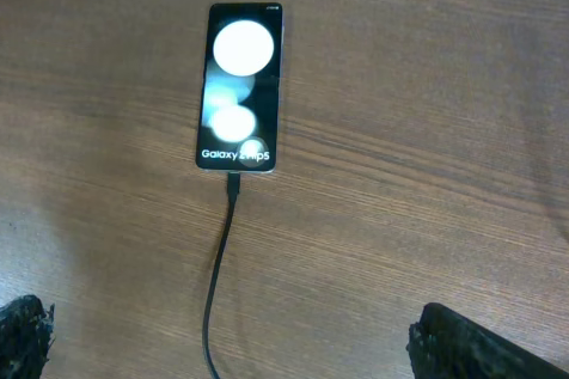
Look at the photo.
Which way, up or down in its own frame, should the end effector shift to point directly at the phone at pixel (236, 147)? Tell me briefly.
Move down.

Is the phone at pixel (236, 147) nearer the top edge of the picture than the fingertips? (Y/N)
Y.

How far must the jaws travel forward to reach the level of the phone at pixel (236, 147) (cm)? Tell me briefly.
That'd be 25.1 cm.

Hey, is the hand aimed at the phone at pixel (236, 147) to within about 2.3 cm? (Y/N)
N

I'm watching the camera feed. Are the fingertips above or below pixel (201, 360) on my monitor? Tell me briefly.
In the picture, the fingertips are above pixel (201, 360).

